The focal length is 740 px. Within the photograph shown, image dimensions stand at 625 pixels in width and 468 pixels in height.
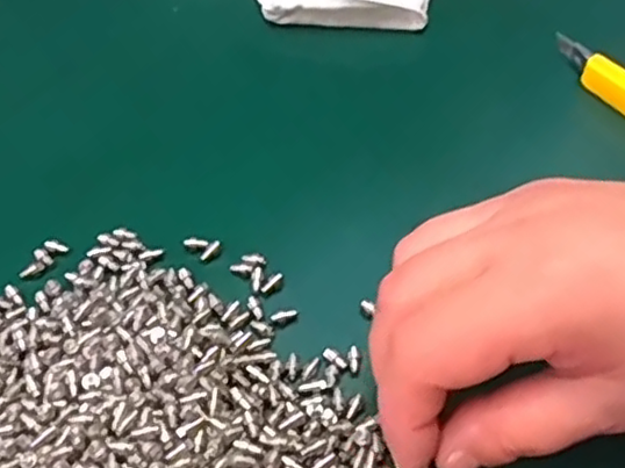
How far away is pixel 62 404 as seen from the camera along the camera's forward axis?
26.2cm

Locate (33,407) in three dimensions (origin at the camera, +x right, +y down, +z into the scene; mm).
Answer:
(-100, 62, 264)

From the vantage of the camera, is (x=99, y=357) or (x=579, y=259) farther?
(x=99, y=357)

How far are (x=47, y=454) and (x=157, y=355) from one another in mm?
49

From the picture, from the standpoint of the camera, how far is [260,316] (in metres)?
0.290

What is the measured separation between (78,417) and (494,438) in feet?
0.454

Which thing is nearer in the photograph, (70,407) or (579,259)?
(579,259)

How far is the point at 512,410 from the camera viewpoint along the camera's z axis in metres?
0.213

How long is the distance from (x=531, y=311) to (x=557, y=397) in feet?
0.116

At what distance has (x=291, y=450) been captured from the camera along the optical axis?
0.252 meters

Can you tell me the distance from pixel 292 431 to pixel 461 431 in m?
0.066

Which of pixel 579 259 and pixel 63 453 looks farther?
pixel 63 453

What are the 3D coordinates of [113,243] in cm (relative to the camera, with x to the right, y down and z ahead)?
(-8.4, 0.4, 31.0)

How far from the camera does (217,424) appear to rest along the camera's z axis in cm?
25.6

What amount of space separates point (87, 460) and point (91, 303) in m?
0.067

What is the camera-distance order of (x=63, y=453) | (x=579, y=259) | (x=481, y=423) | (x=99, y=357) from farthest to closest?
(x=99, y=357)
(x=63, y=453)
(x=481, y=423)
(x=579, y=259)

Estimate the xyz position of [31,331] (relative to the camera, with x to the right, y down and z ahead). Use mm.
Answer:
(-107, 37, 281)

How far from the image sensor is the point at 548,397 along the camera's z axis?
20.8 cm

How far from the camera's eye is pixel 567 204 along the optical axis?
0.658 feet

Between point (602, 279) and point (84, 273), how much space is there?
20.2 cm

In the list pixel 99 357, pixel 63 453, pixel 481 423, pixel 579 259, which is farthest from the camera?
pixel 99 357

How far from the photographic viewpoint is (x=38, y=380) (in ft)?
0.890

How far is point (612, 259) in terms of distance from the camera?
0.185 m
